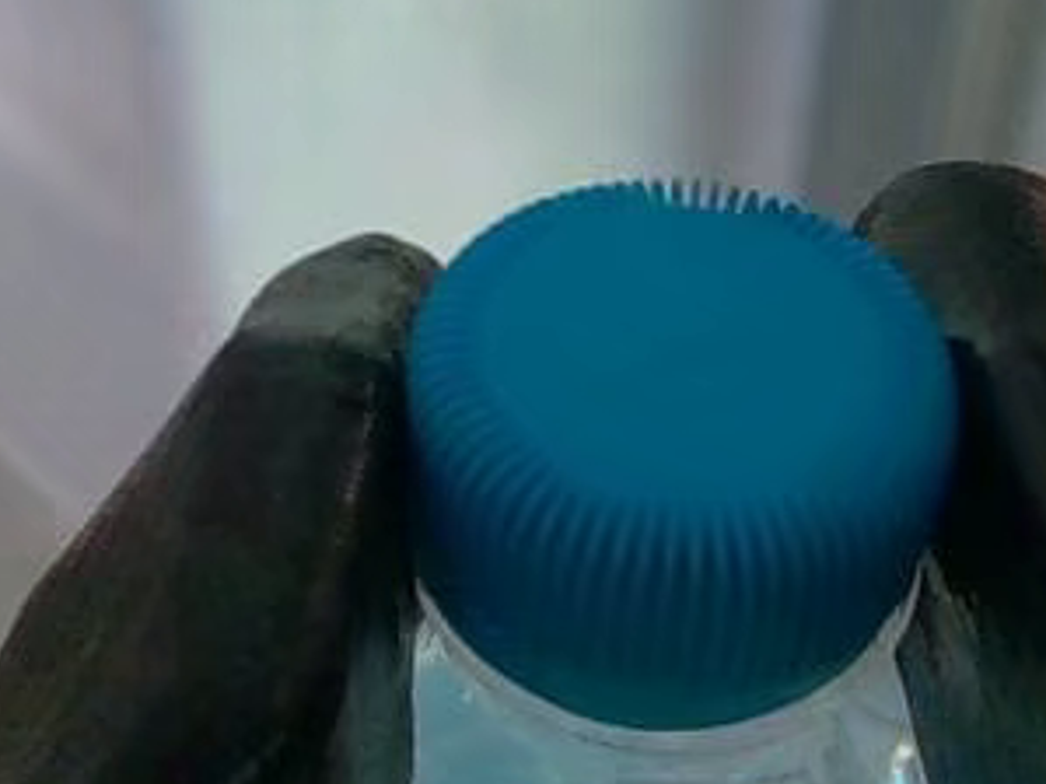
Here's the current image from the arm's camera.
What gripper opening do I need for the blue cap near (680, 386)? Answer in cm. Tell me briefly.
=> It measures about 2.7 cm.
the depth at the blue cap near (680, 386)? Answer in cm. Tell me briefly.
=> It's about 7.2 cm away.
